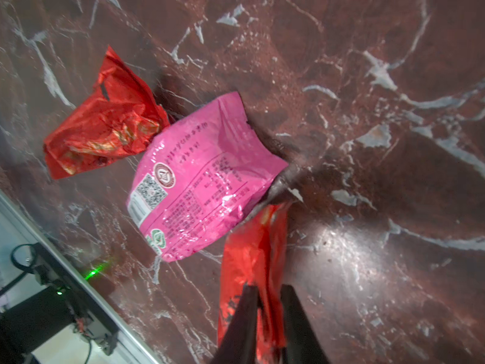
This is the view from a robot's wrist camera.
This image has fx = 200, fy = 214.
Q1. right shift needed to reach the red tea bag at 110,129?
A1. No.

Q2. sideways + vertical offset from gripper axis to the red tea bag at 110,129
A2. 0.105 m left / 0.055 m up.

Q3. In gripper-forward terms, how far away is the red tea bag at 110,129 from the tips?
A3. ~0.070 m.

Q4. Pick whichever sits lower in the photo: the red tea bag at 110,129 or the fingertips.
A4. The fingertips.

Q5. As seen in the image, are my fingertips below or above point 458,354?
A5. Above.

